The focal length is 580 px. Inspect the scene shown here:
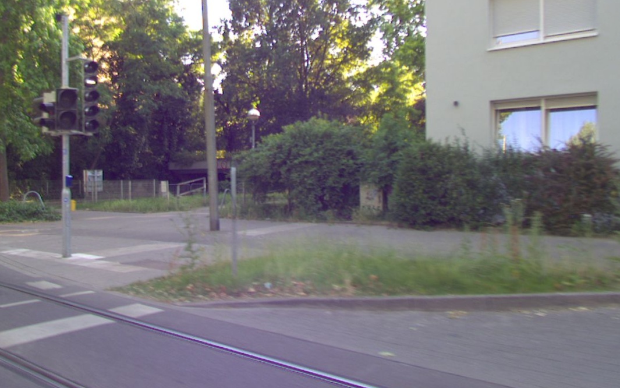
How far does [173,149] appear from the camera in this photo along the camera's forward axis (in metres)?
40.8

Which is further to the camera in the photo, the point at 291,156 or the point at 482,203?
the point at 291,156

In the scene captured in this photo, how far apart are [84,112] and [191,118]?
104 ft

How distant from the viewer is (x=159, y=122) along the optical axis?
40.8 m

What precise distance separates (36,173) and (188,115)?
12.0 metres

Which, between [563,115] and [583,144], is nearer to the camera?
[583,144]

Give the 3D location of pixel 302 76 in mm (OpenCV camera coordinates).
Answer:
(-565, -7596, 38610)

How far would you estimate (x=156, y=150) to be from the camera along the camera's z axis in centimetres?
4039

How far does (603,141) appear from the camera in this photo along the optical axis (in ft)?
47.4

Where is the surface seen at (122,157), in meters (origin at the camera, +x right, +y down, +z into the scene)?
(-12.27, -2.31, 36.72)

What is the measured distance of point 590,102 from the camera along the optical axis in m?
14.8

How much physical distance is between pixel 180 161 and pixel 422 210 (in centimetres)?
2778

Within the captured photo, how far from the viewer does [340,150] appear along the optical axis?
18042 mm

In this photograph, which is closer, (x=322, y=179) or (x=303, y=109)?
(x=322, y=179)

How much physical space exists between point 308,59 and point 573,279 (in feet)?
103

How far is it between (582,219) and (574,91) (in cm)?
326

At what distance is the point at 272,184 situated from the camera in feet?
63.2

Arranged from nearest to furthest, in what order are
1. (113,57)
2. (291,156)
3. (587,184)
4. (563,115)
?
(587,184) → (563,115) → (291,156) → (113,57)

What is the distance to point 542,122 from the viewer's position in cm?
1545

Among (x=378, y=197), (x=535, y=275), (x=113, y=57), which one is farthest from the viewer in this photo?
(x=113, y=57)

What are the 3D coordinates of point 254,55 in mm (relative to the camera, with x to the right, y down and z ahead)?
(-3432, -8241, 35210)

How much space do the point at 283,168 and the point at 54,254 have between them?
8.91 m

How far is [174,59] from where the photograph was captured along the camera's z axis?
37055 millimetres
